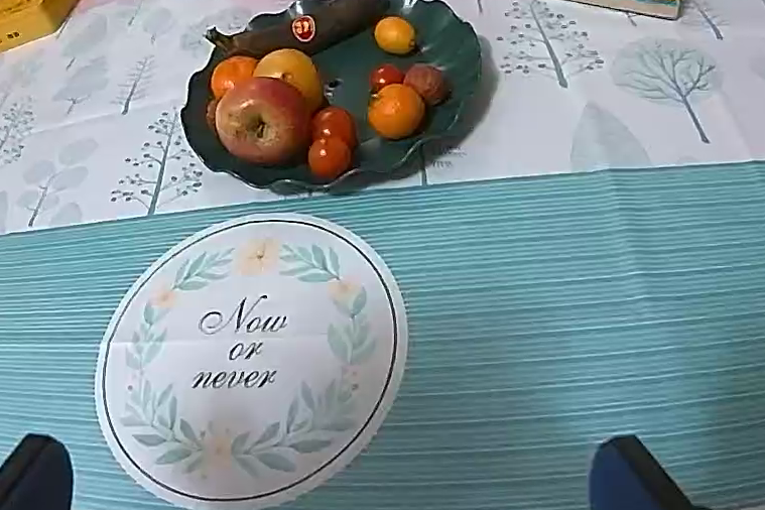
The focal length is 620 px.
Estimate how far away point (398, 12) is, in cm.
50.8
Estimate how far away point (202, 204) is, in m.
0.450
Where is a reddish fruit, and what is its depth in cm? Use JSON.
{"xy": [331, 154], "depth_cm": 40.4}
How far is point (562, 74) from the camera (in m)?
0.441
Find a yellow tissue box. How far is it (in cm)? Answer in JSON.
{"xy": [34, 9], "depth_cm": 68.2}
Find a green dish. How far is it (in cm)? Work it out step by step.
Position in the image: (342, 45)
Endpoints: (181, 117), (481, 66)
Apparent span = √((481 − 181)² + (117 − 66)²) = 304 px
Physical span ≈ 23.9 cm
Distance from the camera = focal length × physical span ÷ apparent span = 620 × 23.9 ÷ 304 = 48.7 cm
